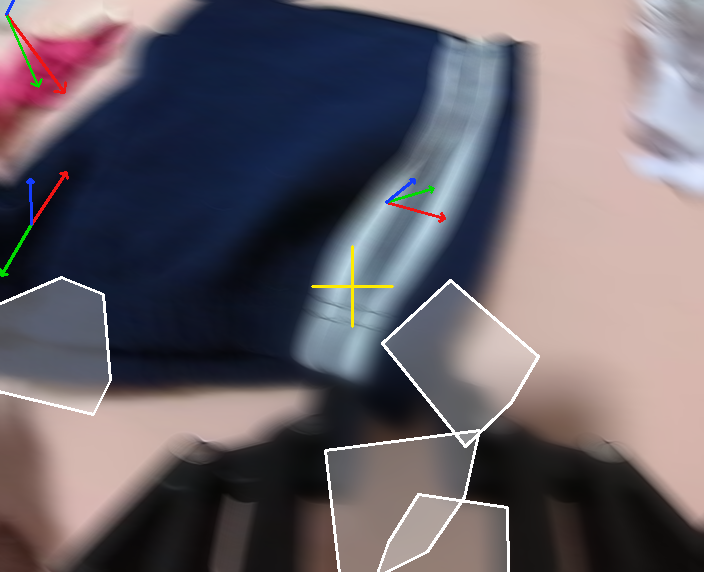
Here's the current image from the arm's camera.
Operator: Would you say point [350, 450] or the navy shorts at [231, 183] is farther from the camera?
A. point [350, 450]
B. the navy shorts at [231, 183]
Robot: B
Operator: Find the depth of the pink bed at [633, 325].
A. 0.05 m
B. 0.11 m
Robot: B
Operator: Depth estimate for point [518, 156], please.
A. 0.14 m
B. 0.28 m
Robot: A
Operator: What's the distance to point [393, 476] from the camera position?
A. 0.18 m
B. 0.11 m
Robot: B
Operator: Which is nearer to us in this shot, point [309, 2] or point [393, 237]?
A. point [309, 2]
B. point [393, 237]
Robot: B
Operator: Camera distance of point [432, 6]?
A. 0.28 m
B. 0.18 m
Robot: B
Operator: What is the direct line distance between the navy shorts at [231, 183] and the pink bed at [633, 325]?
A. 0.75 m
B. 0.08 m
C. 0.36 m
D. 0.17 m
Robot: D
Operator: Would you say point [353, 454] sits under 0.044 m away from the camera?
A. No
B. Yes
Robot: A
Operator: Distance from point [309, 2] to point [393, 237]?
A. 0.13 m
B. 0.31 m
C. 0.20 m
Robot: C
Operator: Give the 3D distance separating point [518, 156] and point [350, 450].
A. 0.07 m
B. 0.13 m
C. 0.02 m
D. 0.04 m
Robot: B
